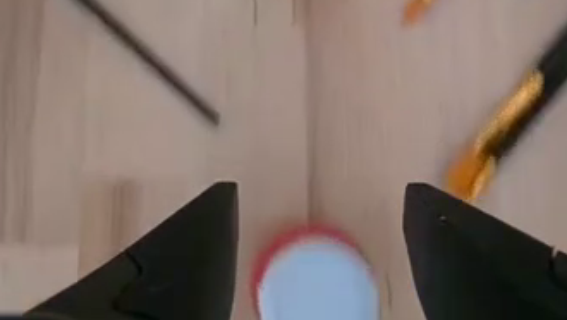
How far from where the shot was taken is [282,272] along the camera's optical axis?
0.422ft

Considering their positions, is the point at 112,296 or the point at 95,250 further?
the point at 95,250

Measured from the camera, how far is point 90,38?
0.232 m

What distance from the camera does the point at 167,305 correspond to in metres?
0.064

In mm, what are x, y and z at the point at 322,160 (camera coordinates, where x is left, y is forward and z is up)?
(-16, 229, 0)

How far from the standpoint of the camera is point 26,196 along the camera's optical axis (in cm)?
22.6

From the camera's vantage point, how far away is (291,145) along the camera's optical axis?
0.229 m

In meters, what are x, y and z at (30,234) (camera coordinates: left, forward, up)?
(0.102, 0.225, -0.030)

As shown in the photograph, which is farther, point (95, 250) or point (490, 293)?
point (95, 250)

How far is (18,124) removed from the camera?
229 mm

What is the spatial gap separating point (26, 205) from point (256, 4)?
0.126 m

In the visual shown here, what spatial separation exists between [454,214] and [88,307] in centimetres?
5.6

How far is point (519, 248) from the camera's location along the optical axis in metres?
0.077

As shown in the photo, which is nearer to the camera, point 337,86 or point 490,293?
point 490,293

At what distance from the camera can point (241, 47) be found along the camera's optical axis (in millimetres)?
232

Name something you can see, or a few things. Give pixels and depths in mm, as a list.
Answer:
- white cap (318, 298): 127 mm

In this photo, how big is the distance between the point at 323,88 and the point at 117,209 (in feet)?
0.320

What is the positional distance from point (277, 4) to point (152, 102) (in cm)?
6.7
